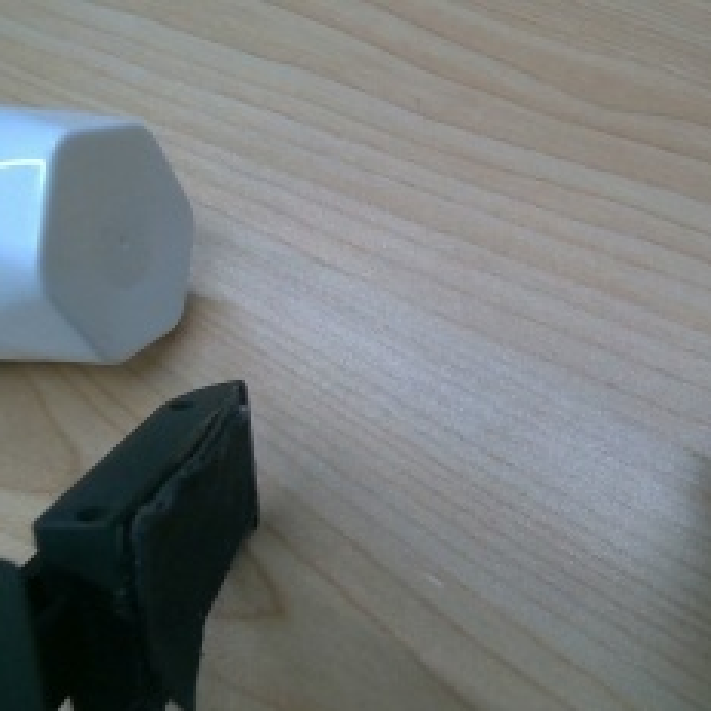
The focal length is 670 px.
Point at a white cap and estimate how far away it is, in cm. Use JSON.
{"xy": [22, 219], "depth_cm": 8.4}
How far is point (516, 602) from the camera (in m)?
0.101
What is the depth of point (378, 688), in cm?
9.5
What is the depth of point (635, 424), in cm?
11.5
